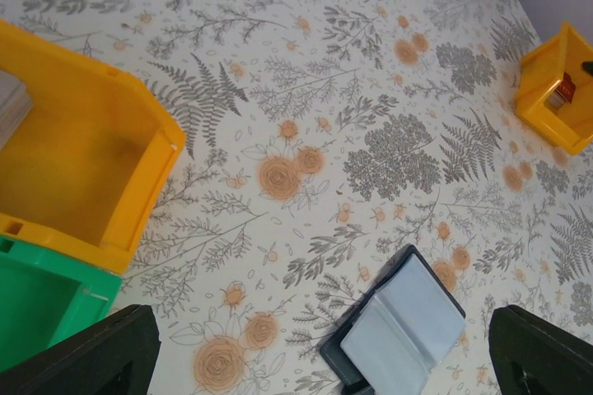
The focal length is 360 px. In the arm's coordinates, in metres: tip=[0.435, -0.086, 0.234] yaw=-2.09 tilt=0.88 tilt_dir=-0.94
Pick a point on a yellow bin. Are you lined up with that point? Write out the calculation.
Yellow bin: pixel (63, 195)
Going straight down, the gripper lands at: (203, 325)
Error right in the picture ≈ -0.113 m
Error up in the picture ≈ 0.093 m
Picture right, in the arm's axes = (cos(yaw), sin(yaw)) = (cos(-2.09), sin(-2.09)) = (-0.496, -0.868)
Picture up, in the arm's axes = (-sin(yaw), cos(yaw)) = (0.868, -0.496)
Move = error right × picture right + error up × picture up = -0.113 × (-0.496, -0.868) + 0.093 × (0.868, -0.496) = (0.137, 0.052) m
New position = tip + move = (0.435, -0.086) + (0.137, 0.052) = (0.572, -0.034) m
Distance to move = √(0.137² + 0.052²) = 0.147 m
Lined up (within 0.02 m)? 0.147 ≥ 0.02, so no
